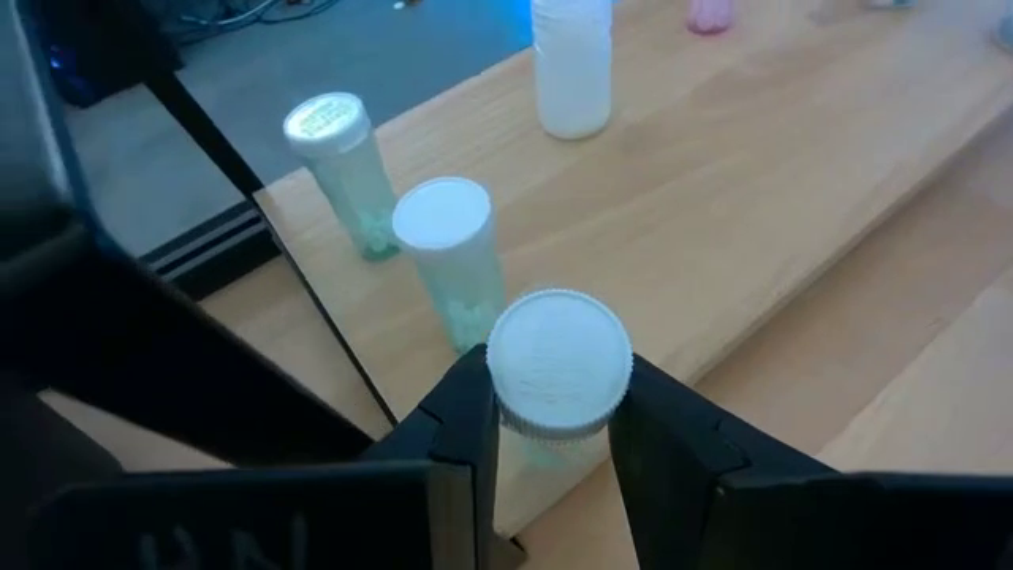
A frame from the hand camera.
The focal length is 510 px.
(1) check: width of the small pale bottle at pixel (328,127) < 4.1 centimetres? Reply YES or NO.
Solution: YES.
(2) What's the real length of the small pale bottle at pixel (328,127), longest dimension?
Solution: 6.5 centimetres.
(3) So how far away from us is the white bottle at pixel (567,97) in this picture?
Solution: 22.5 centimetres.
